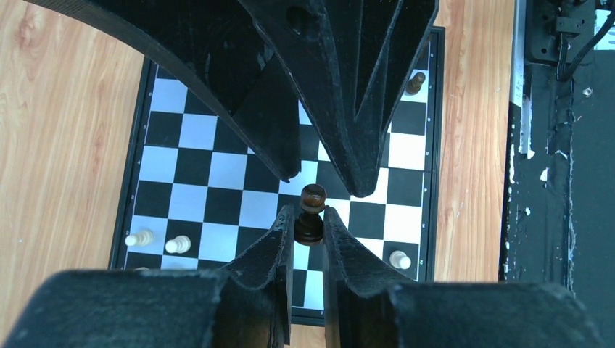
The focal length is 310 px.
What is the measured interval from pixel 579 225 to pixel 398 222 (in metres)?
0.196

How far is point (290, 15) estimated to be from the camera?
0.075 metres

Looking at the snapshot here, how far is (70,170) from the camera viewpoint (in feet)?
1.103

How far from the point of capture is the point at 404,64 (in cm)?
11.8

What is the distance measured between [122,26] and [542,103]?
40.3 cm

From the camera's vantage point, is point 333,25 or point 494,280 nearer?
point 333,25

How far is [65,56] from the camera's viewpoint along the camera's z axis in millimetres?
352

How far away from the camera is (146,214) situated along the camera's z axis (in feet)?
1.017

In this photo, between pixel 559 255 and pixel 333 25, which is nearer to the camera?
pixel 333 25

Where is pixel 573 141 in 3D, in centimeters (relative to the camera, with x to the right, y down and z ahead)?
(28.2, -3.9, 33.6)

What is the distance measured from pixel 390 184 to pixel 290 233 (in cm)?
21.8

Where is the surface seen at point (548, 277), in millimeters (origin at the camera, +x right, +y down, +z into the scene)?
(245, 104, 322)

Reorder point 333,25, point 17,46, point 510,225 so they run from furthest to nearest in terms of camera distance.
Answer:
point 17,46 → point 510,225 → point 333,25

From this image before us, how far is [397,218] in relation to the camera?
30.9 cm

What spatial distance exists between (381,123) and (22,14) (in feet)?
1.513

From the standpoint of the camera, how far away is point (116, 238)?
0.306m

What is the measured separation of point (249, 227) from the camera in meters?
0.307

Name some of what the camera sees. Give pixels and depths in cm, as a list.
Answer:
- dark brown pawn [312, 214]: 14.0 cm
